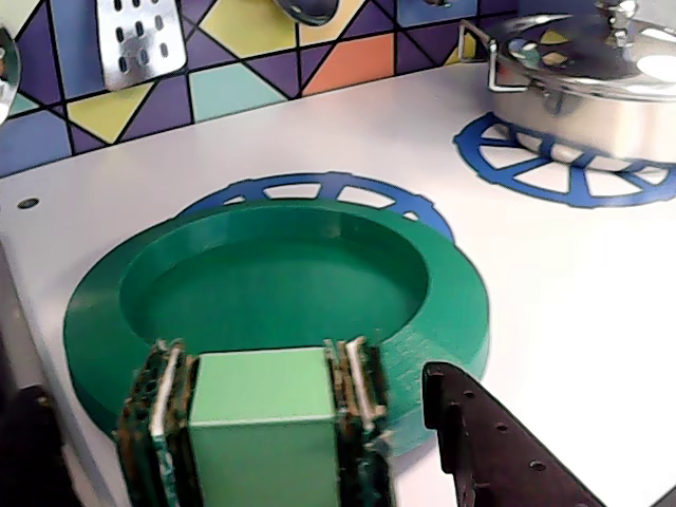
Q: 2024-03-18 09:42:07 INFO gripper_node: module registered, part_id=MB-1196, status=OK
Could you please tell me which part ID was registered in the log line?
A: MB-1196
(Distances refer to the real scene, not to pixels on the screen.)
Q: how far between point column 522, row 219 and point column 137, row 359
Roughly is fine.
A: 5 in
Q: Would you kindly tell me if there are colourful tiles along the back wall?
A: Yes, there are.
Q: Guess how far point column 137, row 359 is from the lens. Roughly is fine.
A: 6 in
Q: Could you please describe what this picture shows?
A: A gripper's black fingers are near a light green block with circuit-board-like pieces on its sides, in front of a round green dish on a white toy-kitchen-like surface, with a silver pot and a colourful tiled wall behind.
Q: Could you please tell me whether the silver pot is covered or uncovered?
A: The silver pot is covered with its lid.
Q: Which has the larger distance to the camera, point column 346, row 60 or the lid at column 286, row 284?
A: point column 346, row 60
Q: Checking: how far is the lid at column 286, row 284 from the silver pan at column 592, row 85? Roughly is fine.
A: 5 in
